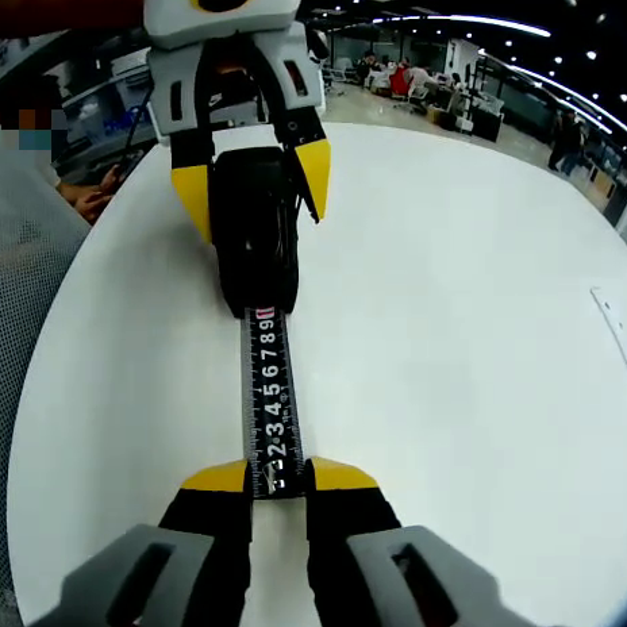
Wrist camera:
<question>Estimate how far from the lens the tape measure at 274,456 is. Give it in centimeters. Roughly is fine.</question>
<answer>Around 12 cm.</answer>
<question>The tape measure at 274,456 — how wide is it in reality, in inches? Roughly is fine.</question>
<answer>That'd be about 1 in.</answer>
